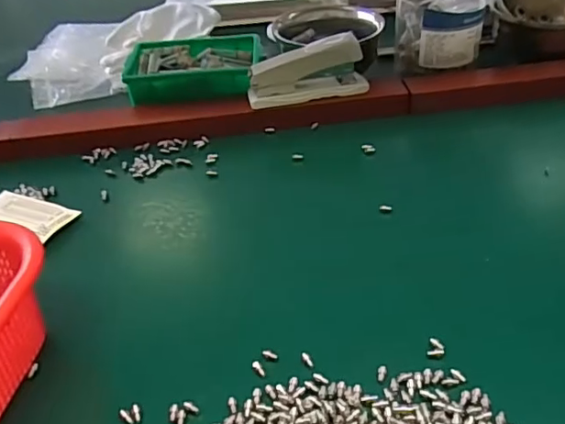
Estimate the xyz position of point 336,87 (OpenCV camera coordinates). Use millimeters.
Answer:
(57, -131, 564)

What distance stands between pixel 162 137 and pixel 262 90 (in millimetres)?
116

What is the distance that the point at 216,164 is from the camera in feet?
1.729

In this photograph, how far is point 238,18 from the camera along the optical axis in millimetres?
728

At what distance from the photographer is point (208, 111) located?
1.929ft

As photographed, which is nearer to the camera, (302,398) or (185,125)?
(302,398)

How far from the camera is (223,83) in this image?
57.6 centimetres

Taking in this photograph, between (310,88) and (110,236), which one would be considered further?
(310,88)

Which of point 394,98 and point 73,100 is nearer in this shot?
point 394,98

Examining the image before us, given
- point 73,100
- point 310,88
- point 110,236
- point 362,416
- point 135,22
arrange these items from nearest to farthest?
point 362,416 < point 110,236 < point 310,88 < point 73,100 < point 135,22

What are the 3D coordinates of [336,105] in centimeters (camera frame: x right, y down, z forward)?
(5.7, -11.4, 57.3)

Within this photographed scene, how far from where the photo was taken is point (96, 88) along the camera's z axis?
2.191ft

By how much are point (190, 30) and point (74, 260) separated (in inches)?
15.66

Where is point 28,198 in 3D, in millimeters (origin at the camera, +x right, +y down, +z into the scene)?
(-227, -12, 496)

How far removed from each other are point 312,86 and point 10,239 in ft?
1.067

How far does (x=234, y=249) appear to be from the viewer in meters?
0.471

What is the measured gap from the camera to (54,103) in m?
0.646

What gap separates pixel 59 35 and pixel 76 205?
40.0cm

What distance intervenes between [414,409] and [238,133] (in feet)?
1.134

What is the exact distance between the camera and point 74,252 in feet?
1.463

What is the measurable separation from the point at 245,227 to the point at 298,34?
0.939ft

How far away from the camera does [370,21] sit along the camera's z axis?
24.55 inches

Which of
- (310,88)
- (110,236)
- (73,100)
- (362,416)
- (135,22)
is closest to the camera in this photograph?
(362,416)
